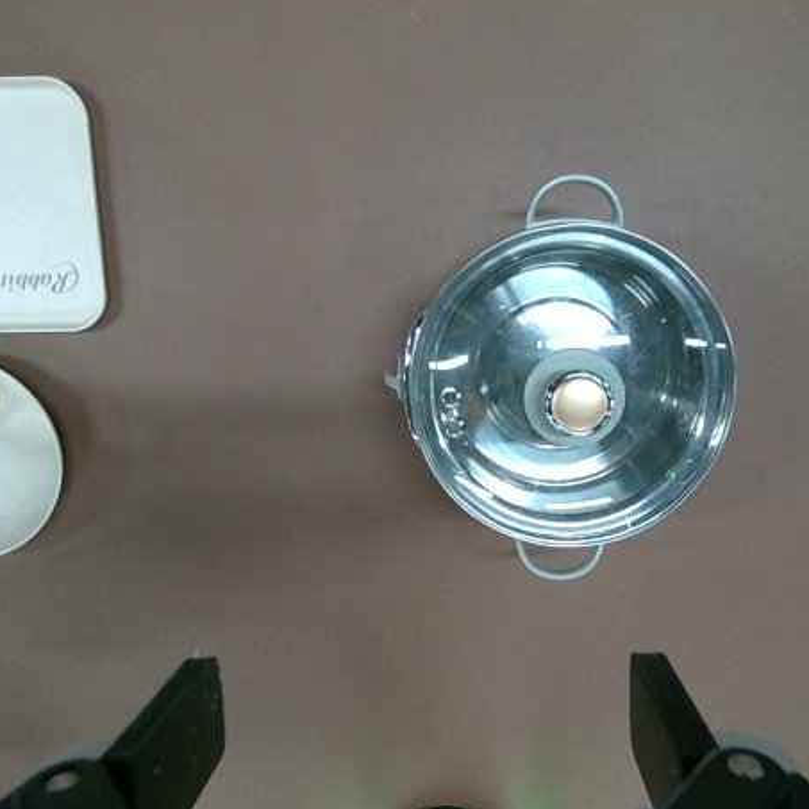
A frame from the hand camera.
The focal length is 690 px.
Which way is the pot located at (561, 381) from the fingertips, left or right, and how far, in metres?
From here, 0.074 m to the right.

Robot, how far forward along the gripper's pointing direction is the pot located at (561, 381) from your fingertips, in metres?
0.307 m ahead.

